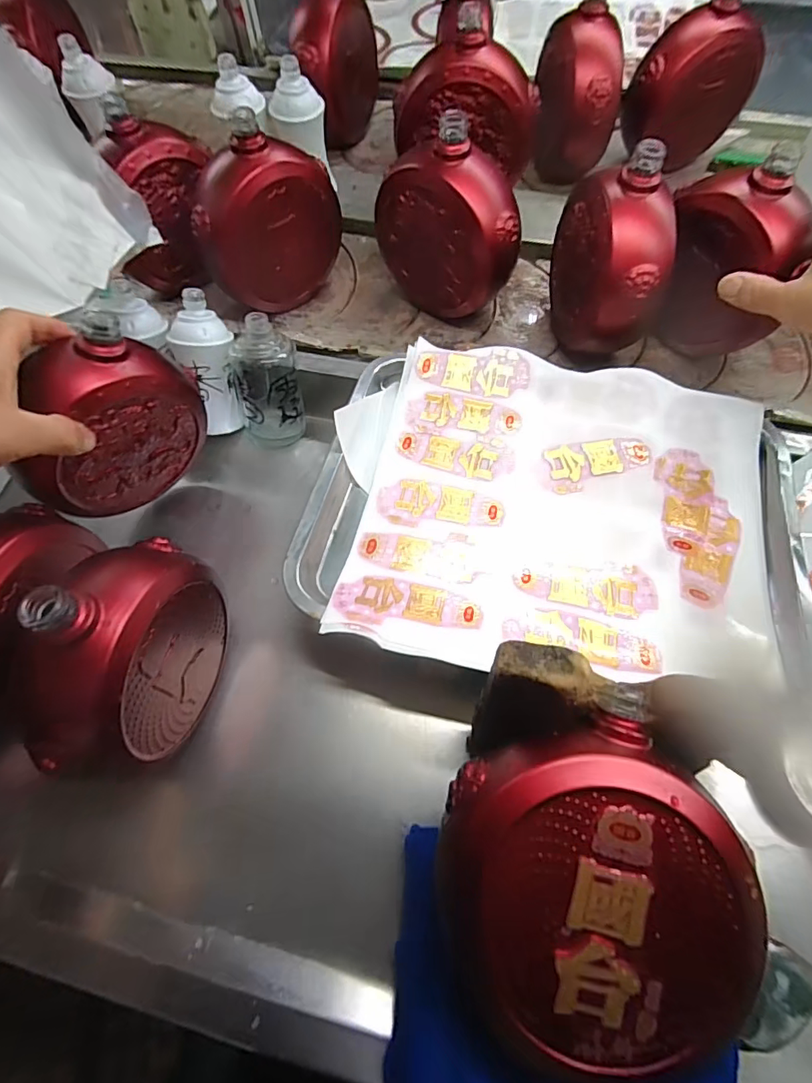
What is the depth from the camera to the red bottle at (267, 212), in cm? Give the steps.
Edge pixels: (249, 109), (249, 311)
Actual span parallel to the image plane ~ 19.0 cm
Apparent span = 311 - 109 = 202 px
Focal length ~ 500 px
Depth = focal length * actual span / apparent span = 500 * 19.0 / 202 = 47.0 cm
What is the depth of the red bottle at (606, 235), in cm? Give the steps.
Edge pixels: (612, 166), (612, 354)
Actual span parallel to the image plane ~ 16.1 cm
Apparent span = 354 - 166 = 188 px
Depth = focal length * actual span / apparent span = 500 * 16.1 / 188 = 42.8 cm
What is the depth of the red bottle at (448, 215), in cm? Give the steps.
Edge pixels: (399, 156), (494, 299)
Actual span parallel to the image plane ~ 15.8 cm
Apparent span = sqrt((494 - 399)**2 + (299 - 156)**2) = 172 px
Depth = focal length * actual span / apparent span = 500 * 15.8 / 172 = 45.9 cm
